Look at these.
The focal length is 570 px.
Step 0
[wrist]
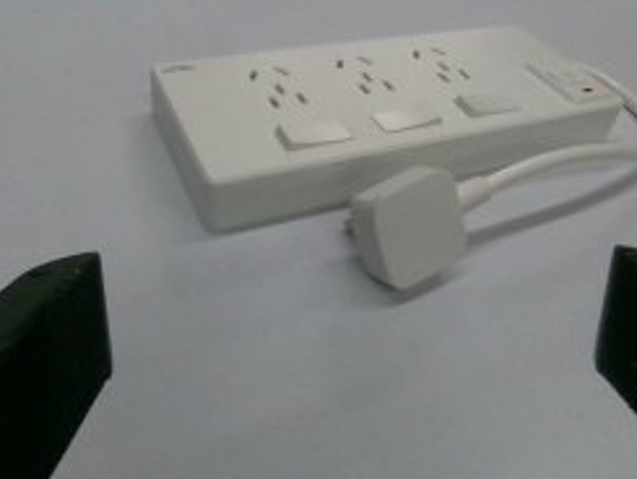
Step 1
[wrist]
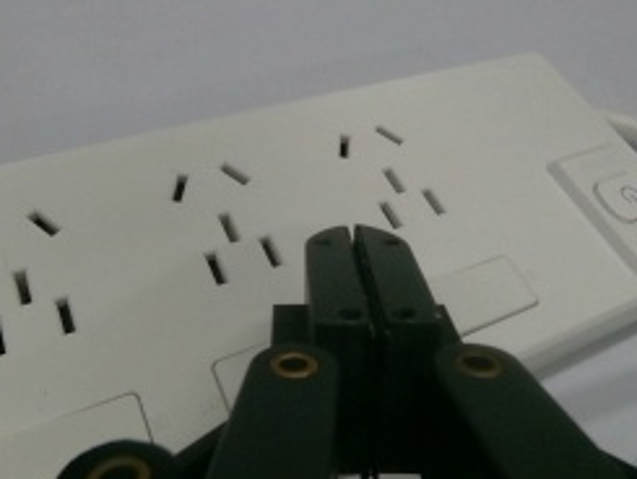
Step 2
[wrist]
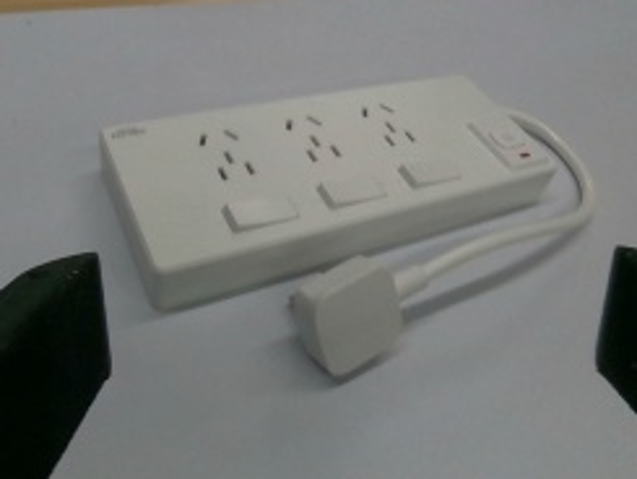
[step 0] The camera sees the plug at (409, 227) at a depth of 19.4 centimetres.
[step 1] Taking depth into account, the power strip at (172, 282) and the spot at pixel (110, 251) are 1.5 centimetres apart.
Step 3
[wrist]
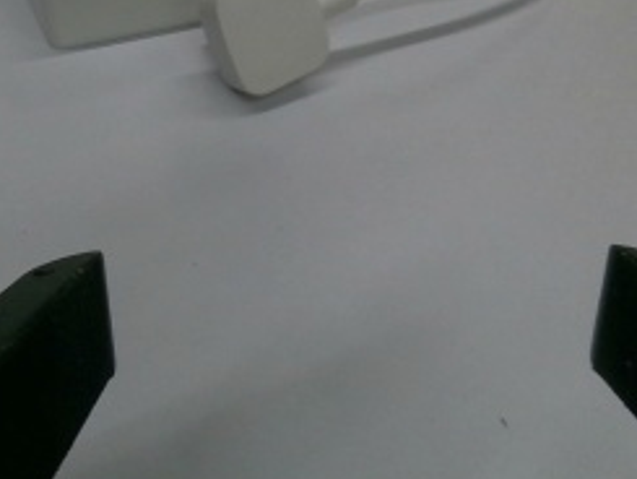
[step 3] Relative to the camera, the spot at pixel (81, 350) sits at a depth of 8.6 centimetres.
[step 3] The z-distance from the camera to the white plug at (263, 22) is 17.8 centimetres.
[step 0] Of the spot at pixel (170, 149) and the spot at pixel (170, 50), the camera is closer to the spot at pixel (170, 149).
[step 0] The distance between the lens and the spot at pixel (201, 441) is 15.8 centimetres.
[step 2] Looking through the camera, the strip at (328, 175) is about 25.5 centimetres away.
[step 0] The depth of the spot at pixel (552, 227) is 24.4 centimetres.
